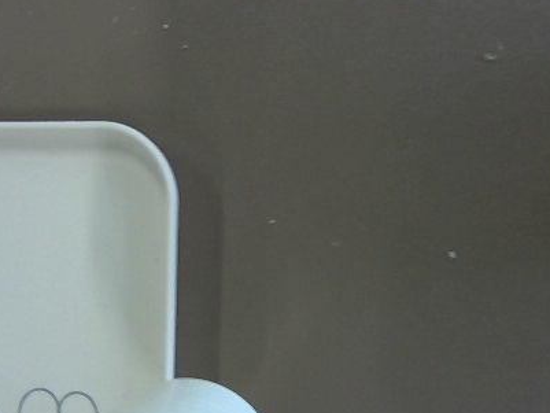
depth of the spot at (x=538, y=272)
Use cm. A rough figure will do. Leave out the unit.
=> 24
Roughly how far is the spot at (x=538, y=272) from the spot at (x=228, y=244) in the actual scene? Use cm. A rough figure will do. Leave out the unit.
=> 12
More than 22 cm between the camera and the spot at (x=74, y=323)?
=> yep
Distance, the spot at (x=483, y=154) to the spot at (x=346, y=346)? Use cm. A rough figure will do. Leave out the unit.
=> 9
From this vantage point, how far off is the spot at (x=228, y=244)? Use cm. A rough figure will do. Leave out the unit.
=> 27
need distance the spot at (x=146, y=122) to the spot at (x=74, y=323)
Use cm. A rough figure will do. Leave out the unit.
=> 10
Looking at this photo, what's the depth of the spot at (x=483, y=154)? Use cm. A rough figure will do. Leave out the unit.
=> 25
